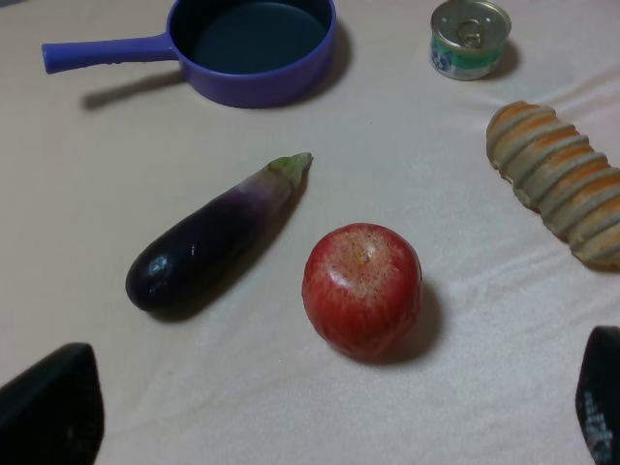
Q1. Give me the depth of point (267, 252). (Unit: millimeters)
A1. 424

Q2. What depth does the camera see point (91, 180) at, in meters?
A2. 0.458

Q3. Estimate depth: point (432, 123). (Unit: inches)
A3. 18.7

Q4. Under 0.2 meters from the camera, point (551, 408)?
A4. no

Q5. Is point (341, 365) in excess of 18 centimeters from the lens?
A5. yes

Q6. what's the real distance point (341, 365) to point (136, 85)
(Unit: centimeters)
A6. 29.4

